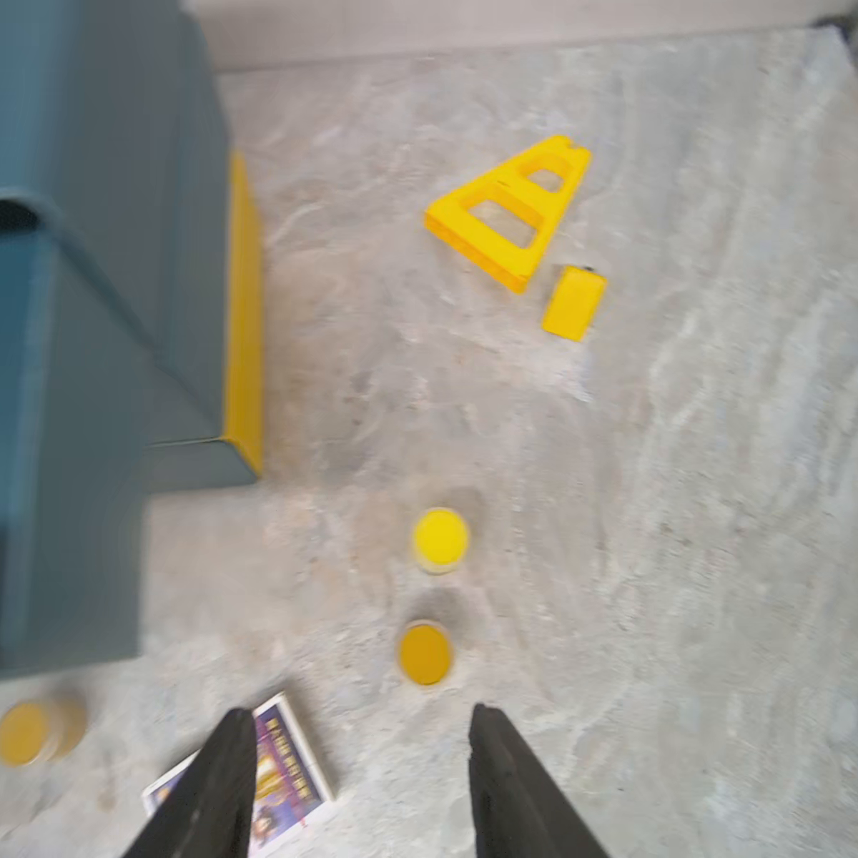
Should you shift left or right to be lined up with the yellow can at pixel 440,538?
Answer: right
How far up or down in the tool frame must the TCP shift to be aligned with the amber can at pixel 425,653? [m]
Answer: 0.127 m down
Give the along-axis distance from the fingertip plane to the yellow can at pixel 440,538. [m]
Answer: approx. 0.175 m
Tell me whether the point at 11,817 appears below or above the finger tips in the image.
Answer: below
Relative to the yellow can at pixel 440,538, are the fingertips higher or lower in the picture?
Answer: lower
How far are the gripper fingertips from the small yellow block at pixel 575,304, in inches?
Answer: approx. 12.7 in
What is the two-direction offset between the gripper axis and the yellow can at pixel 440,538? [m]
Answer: 0.044 m to the right / 0.086 m down
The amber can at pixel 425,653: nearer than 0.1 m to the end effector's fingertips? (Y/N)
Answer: N
